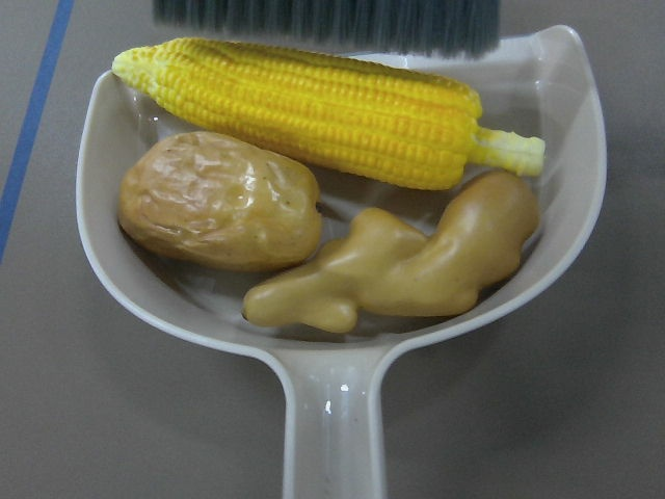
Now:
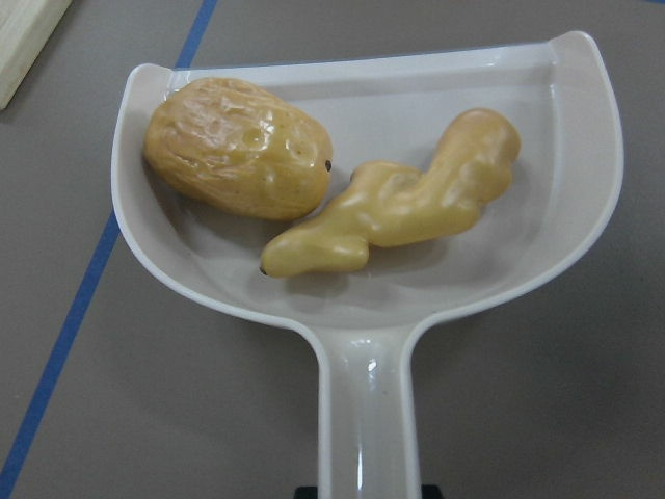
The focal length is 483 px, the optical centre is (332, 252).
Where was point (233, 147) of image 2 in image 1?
moved
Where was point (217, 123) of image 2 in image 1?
moved
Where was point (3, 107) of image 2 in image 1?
out of view
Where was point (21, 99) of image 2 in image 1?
out of view
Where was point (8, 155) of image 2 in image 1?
out of view
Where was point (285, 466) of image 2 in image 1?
out of view
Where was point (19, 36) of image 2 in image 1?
out of view
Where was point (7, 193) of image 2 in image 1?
out of view
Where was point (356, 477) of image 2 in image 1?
out of view
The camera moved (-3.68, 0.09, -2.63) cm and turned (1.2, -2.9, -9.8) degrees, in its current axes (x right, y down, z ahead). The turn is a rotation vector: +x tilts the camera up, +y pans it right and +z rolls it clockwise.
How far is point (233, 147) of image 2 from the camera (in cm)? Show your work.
In image 1: it moved, so can't triangulate
Depth ≈ 22.3 cm
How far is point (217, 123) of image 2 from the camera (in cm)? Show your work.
In image 1: it moved, so can't triangulate
Depth ≈ 22.7 cm
